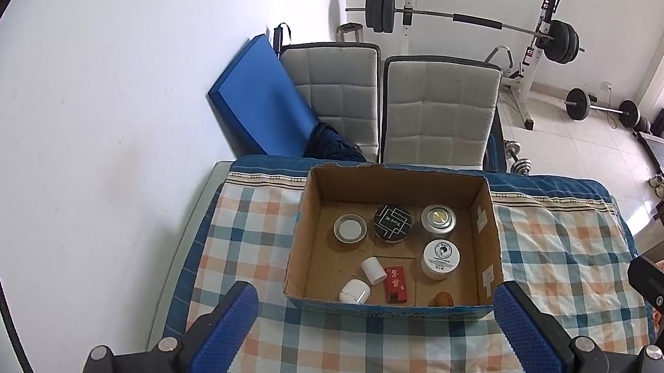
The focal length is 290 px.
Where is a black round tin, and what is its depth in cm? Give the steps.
Position in the image: (392, 222)
Opposite edges: (374, 217), (410, 229)
Size in the image = √((410 - 374)² + (229 - 217)²) = 38 px
Real size ≈ 7.5 cm
Distance = focal length × real size / size in the image = 290 × 7.5 / 38 = 57.2 cm
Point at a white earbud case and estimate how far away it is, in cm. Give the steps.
Position in the image: (354, 291)
Opposite edges: (340, 290), (370, 292)
Size in the image = √((370 - 340)² + (292 - 290)²) = 30 px
Real size ≈ 5.1 cm
Distance = focal length × real size / size in the image = 290 × 5.1 / 30 = 49.3 cm
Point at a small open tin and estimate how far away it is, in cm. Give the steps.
Position in the image: (349, 227)
Opposite edges: (333, 229), (366, 229)
Size in the image = 366 - 333 = 33 px
Real size ≈ 6.5 cm
Distance = focal length × real size / size in the image = 290 × 6.5 / 33 = 57.1 cm
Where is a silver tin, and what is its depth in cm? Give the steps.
Position in the image: (437, 218)
Opposite edges: (435, 204), (441, 238)
Size in the image = √((441 - 435)² + (238 - 204)²) = 35 px
Real size ≈ 6.7 cm
Distance = focal length × real size / size in the image = 290 × 6.7 / 35 = 55.5 cm
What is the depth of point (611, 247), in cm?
52.8
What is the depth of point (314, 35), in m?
1.37
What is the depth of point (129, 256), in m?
0.42
